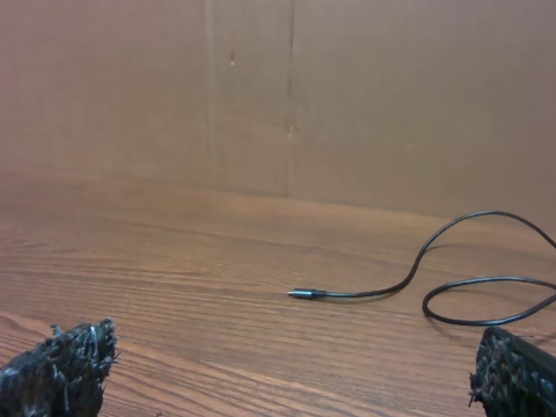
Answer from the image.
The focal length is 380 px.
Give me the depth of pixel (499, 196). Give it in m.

0.554

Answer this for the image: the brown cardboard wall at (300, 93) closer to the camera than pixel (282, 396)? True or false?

false

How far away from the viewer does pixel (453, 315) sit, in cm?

38.4

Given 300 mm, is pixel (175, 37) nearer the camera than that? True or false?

false

